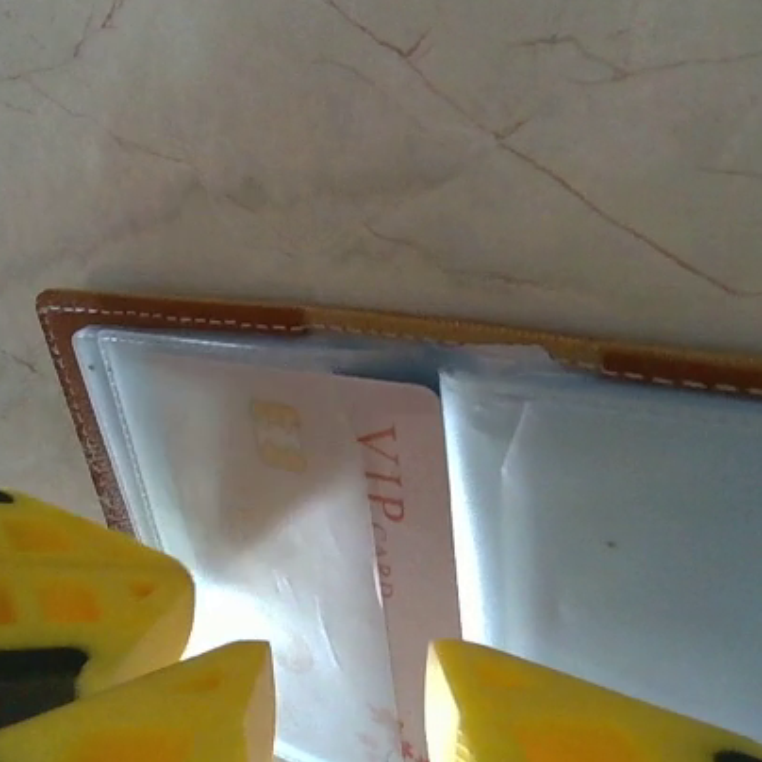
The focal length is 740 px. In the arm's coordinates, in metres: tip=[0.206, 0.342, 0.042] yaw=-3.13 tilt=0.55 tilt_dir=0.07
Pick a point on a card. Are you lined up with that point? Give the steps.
Card: pixel (308, 510)
Spot straight below the gripper: (439, 556)
Offset right in the image ≈ -0.024 m
Offset up in the image ≈ -0.001 m
Image right, in the arm's axes = (cos(yaw), sin(yaw)) = (cos(-3.13), sin(-3.13)) = (-1.000, -0.012)
Image up, in the arm's axes = (-sin(yaw), cos(yaw)) = (0.012, -1.000)
Move = offset right × image right + offset up × image up = -0.024 × (-1.000, -0.012) + (-0.001) × (0.012, -1.000) = (0.024, 0.001) m
Goal = tip + move = (0.206, 0.342) + (0.024, 0.001) = (0.230, 0.343) m
Distance to move = √(0.024² + 0.001²) = 0.024 m
Lined up (within 0.02 m)? 0.024 ≥ 0.02, so no
